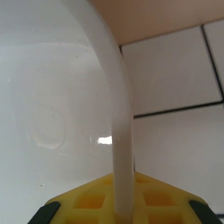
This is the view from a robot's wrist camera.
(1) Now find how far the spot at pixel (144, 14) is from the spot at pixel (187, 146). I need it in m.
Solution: Roughly 0.143 m
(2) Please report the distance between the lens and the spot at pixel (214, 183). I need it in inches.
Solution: Roughly 6.3 in
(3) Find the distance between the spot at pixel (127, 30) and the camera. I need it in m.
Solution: Roughly 0.212 m
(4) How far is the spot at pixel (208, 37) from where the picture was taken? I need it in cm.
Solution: Roughly 20.4 cm
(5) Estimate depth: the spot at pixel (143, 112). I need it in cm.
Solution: Roughly 20.1 cm
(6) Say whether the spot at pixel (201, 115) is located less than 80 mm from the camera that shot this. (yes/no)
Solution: No
